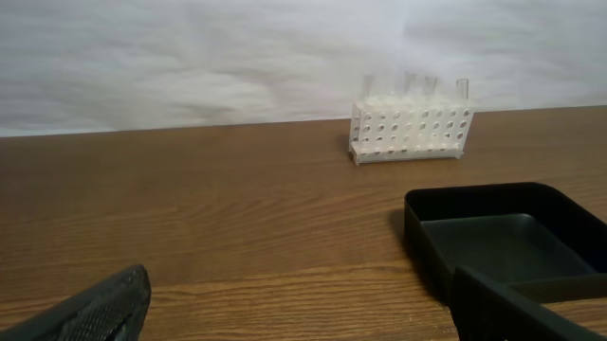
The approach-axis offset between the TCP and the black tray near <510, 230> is 23 cm.
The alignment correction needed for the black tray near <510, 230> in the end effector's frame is 24 cm right and 15 cm down.
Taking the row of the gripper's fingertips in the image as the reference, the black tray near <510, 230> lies above it.
